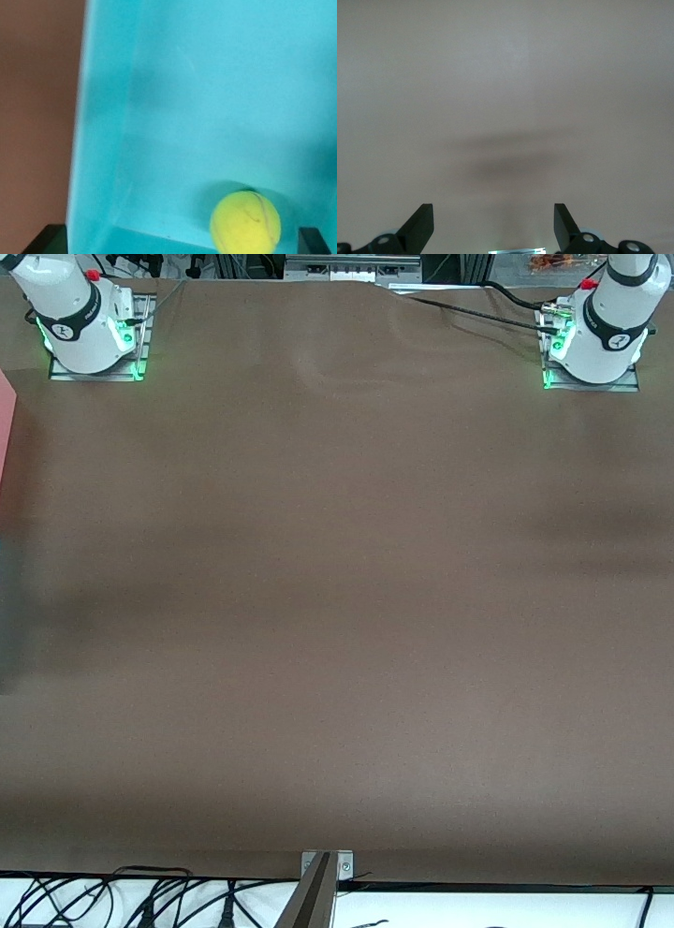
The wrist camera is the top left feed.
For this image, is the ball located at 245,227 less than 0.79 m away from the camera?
yes
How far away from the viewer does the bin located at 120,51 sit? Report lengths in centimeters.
31.5
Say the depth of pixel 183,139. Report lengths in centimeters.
37.1
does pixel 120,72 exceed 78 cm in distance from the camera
no
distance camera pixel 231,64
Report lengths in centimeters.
33.0
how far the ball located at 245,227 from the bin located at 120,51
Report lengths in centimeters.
18.0
